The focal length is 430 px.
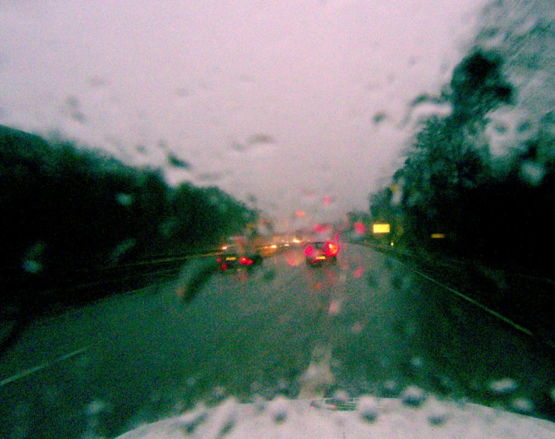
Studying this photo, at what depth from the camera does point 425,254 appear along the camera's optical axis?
41127 millimetres

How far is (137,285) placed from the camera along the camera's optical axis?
58.1 feet

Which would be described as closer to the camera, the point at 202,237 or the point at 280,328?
the point at 280,328

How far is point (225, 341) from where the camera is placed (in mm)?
6771

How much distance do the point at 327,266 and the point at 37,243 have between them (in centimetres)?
2928

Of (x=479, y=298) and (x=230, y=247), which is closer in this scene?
(x=479, y=298)

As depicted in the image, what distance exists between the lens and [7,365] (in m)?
6.26

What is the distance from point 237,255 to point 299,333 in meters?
14.0

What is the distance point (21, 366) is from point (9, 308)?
21.7 feet

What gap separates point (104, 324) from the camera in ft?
29.7

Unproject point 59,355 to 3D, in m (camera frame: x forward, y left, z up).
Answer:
(6.49, 3.00, -1.91)

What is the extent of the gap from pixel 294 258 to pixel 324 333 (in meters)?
15.7

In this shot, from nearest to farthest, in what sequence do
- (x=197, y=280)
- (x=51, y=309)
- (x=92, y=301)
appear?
(x=51, y=309)
(x=92, y=301)
(x=197, y=280)

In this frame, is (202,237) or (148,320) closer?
(148,320)

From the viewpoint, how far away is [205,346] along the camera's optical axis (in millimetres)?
6502

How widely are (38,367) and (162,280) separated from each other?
14.1 m

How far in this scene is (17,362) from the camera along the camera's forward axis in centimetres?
644

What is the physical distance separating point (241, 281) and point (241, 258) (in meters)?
1.06

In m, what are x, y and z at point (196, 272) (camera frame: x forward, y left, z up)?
(20.74, 3.66, -2.48)

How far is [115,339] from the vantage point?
24.7 feet

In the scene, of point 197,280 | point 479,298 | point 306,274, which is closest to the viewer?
point 479,298

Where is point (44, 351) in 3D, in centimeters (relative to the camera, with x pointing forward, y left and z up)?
(707, 348, -201)

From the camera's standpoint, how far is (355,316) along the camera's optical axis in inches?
313
